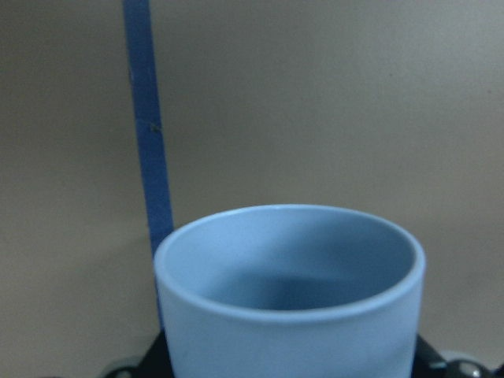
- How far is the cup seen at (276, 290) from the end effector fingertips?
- About 13 millimetres straight-line.
